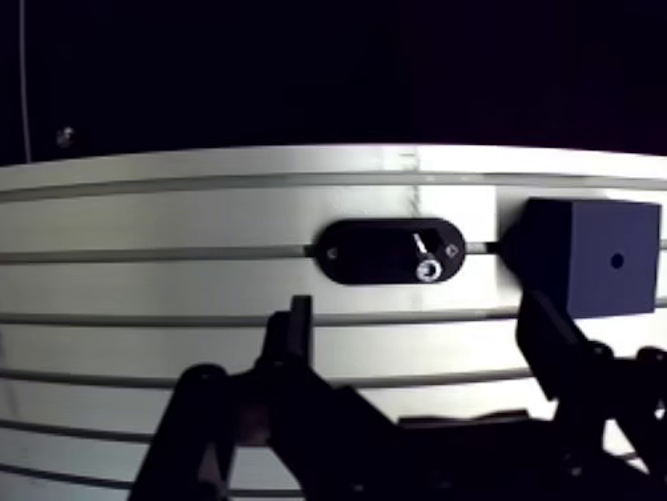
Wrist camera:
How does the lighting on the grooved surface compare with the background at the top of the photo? The grooved surface is brightly lit, while the background at the top is almost completely dark.
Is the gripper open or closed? The gripper is open, with a wide gap between its fingers.
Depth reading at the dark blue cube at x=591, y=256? 293 mm
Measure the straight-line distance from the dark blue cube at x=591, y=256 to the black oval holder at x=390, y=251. 135 mm
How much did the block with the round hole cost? The photo can't show what the block cost, so I can't tell.
